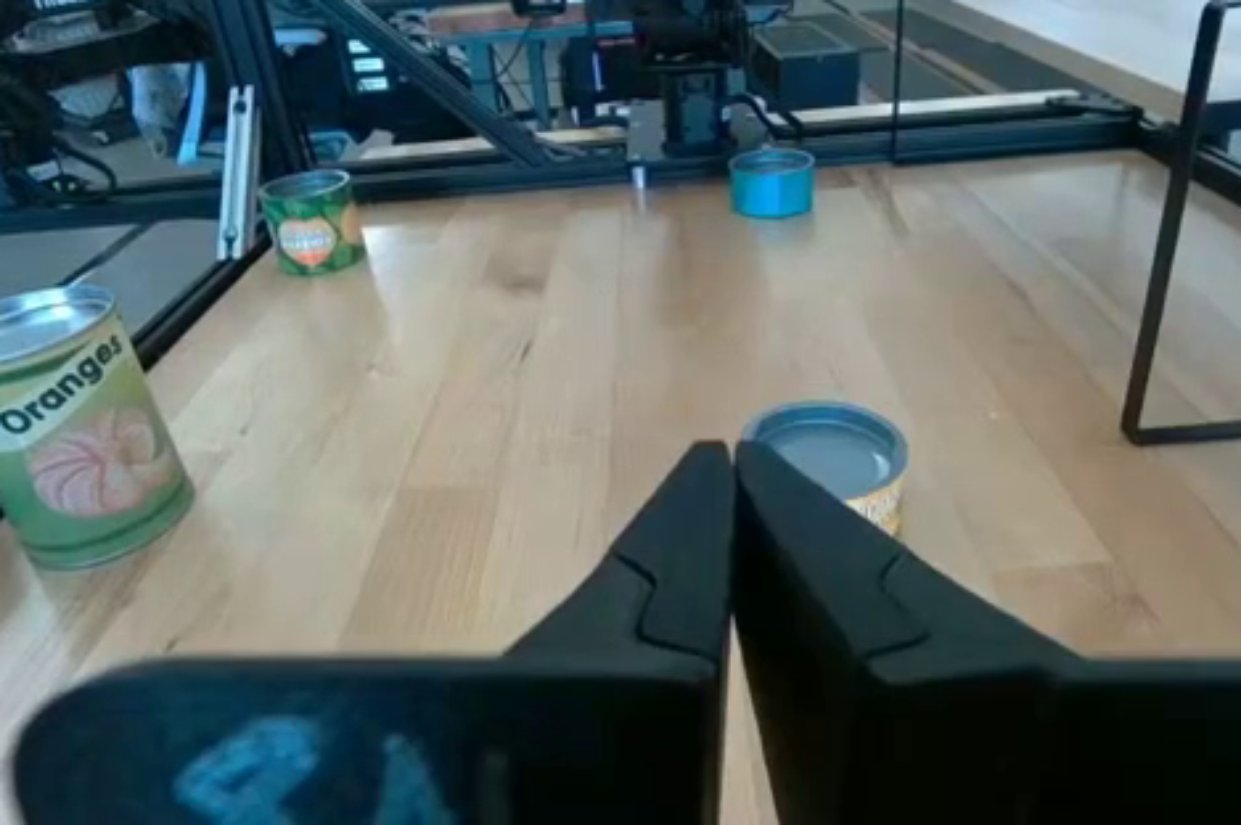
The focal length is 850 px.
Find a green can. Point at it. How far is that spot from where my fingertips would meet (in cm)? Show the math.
Where the fingertips would meet: at (732, 484), depth ≈ 10.9 cm
Green can: at (30, 363), depth ≈ 31.6 cm
Ahead = object depth - fingertip depth = 31.6 - 10.9 = 20.7 cm
Right of the fingertips ≈ -24.3 cm
Down from the fingertips ≈ -0.9 cm
Straight-line distance = sqrt(ahead^2 + right^2 + down^2) = sqrt(20.7^2 + (-24.3)^2 + (-0.9)^2) = 31.9 cm
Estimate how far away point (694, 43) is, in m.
0.69
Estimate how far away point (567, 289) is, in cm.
56.0
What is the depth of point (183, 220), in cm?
76.8
